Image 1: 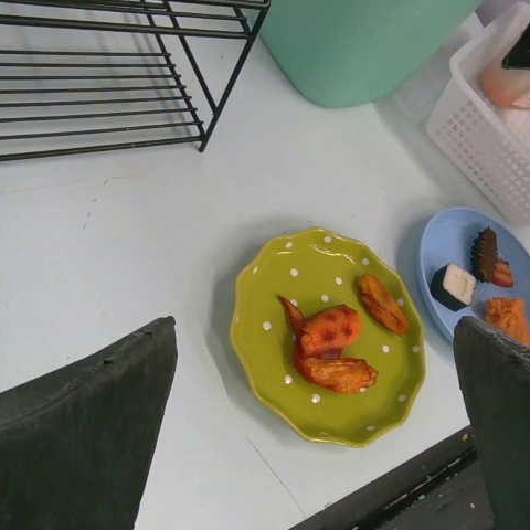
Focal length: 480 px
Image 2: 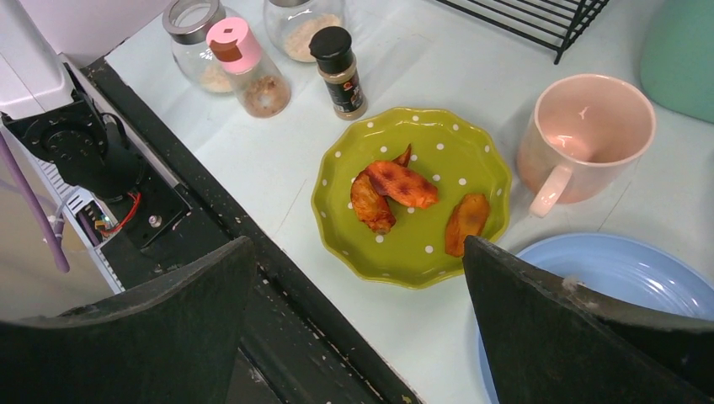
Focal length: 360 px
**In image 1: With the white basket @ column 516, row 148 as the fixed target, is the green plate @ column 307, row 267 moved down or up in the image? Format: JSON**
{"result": "up"}

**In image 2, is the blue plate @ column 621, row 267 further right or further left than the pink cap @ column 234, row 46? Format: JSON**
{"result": "right"}

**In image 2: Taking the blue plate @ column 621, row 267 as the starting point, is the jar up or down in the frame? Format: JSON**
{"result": "up"}

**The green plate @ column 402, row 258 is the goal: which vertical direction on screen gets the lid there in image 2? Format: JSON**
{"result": "down"}

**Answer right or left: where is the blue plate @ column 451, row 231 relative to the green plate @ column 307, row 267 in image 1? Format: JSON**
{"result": "right"}

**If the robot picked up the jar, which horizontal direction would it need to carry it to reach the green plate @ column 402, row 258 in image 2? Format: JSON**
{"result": "right"}

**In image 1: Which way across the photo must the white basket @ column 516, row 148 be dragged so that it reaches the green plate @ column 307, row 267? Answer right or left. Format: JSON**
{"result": "left"}

